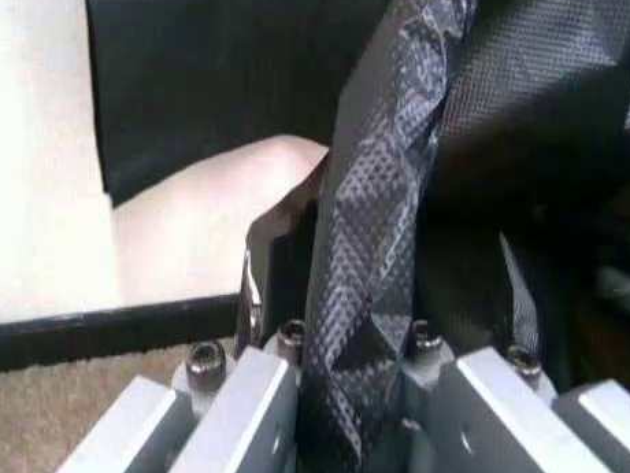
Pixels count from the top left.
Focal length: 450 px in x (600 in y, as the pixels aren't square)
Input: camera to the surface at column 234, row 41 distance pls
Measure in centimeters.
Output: 31.7
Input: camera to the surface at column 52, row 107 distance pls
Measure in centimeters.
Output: 31.9
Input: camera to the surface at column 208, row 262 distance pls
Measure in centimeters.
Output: 46.5
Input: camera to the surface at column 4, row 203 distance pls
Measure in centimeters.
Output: 34.2
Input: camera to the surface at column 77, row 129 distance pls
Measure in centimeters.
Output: 33.5
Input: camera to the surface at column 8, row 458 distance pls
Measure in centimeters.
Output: 38.7
